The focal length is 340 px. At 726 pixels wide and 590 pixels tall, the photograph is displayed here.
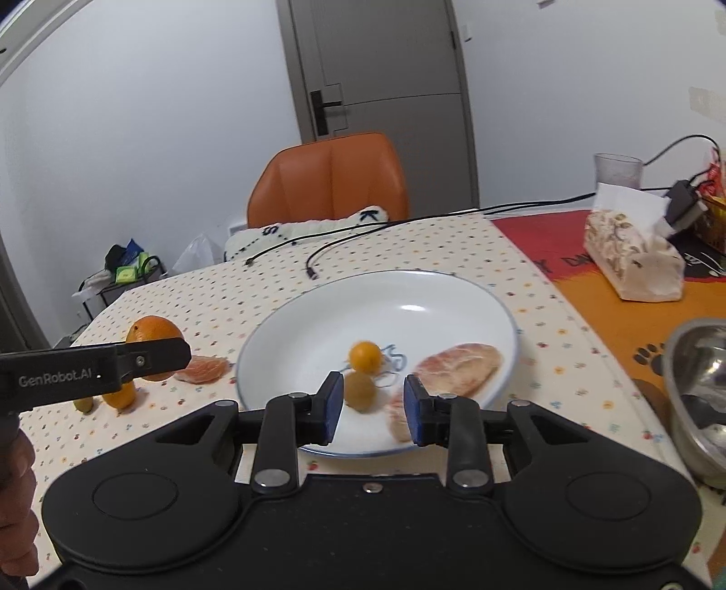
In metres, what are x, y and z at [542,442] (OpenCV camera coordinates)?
(0.038, 0.033, 0.065)

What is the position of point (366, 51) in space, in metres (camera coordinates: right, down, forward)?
(-0.036, -1.235, 1.355)

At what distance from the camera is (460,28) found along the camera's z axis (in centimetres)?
126.8

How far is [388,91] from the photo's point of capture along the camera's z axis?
4.835ft

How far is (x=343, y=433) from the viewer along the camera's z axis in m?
0.211

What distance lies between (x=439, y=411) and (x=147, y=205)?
209.5 centimetres

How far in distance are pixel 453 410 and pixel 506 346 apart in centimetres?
14.1

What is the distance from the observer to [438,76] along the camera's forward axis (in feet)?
4.741

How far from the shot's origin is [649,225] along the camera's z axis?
260 millimetres

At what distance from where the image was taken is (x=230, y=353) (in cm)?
31.9

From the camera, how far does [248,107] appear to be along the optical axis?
1444 millimetres

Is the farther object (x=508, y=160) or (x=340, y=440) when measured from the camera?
(x=508, y=160)

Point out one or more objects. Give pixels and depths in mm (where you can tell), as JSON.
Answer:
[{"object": "steel bowl", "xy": [699, 390]}, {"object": "brown-green round fruit", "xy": [360, 390], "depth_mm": 235}, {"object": "small yellow fruit", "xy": [365, 357], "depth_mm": 249}]

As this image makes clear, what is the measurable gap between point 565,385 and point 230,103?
183.4 centimetres

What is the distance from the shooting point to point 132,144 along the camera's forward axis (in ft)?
4.630

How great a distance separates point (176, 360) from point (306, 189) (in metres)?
0.843

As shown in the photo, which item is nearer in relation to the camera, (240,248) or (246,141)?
(240,248)

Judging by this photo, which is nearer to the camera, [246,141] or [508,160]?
[508,160]
